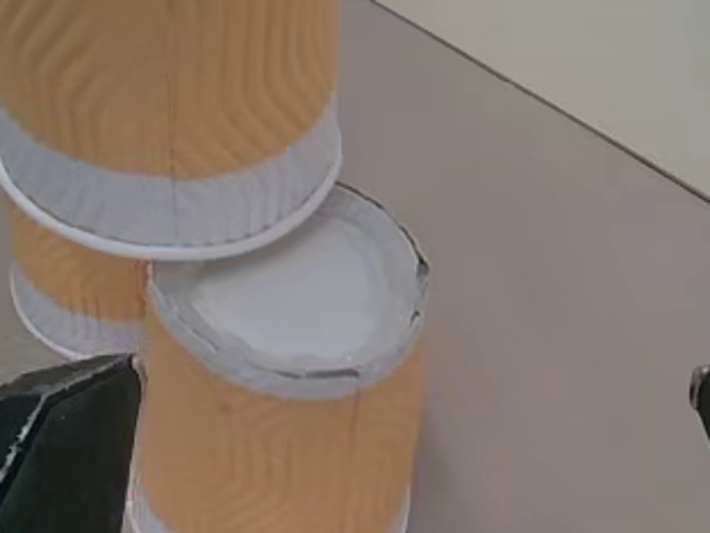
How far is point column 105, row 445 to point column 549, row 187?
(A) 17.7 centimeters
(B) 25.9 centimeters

(B)

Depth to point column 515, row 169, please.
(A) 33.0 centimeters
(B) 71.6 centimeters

(A)

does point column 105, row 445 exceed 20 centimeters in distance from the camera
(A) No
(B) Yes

(A)

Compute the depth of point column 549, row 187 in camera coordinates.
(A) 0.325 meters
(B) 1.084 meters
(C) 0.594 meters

(A)

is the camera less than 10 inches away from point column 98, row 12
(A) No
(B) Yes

(B)

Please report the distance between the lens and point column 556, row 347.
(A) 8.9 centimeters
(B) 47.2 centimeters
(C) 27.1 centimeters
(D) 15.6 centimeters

(C)

